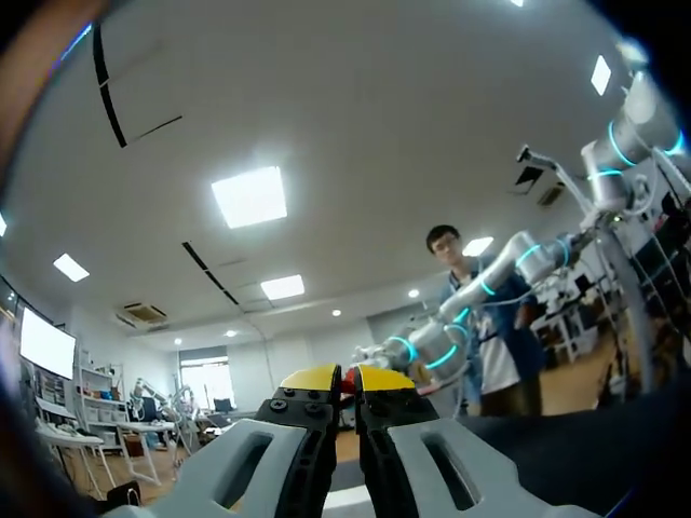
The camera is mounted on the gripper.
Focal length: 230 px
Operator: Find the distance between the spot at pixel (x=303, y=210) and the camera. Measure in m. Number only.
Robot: 2.17
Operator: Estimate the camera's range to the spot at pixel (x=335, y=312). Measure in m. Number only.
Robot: 4.78
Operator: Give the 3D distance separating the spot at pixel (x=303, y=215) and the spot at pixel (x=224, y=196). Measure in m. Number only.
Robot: 0.83
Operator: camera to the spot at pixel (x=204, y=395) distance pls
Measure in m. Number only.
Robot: 4.26
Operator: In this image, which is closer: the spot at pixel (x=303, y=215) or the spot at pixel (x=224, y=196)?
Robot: spot at pixel (x=224, y=196)
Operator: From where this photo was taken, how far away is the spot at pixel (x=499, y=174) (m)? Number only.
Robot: 2.35
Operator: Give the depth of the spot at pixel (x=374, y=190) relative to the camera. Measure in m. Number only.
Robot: 2.19
